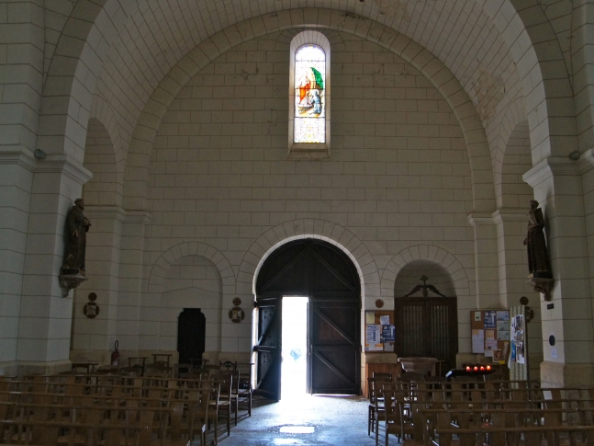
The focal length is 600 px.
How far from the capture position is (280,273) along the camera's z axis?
1234 centimetres

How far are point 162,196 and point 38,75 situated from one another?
4132mm

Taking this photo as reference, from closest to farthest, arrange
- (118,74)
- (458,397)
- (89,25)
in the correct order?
(458,397), (89,25), (118,74)

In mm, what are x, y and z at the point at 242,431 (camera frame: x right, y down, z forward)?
(-749, 2884, 8292)

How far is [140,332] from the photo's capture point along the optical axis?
1174 cm

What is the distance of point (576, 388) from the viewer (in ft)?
20.5

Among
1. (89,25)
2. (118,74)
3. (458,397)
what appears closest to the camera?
(458,397)

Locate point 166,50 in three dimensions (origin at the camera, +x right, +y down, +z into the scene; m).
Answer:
(-2.51, -3.32, 11.57)

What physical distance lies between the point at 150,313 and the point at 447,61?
25.4 feet

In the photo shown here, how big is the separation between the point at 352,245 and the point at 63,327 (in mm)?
5660

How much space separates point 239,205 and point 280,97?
2.37 m

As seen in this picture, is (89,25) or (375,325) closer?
(89,25)

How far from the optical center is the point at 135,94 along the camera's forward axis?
11.6 m

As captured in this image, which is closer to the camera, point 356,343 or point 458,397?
point 458,397

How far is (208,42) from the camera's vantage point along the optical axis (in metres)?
12.3

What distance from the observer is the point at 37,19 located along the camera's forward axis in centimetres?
824

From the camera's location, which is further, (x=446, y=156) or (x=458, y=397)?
(x=446, y=156)

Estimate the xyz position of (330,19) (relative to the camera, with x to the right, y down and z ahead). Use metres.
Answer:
(0.70, -4.19, 12.33)

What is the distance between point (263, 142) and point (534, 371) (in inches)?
263

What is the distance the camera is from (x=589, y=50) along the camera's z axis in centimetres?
784

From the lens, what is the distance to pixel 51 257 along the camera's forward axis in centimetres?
801

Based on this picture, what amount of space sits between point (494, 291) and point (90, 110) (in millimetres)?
8030

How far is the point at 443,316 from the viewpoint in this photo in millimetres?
12147
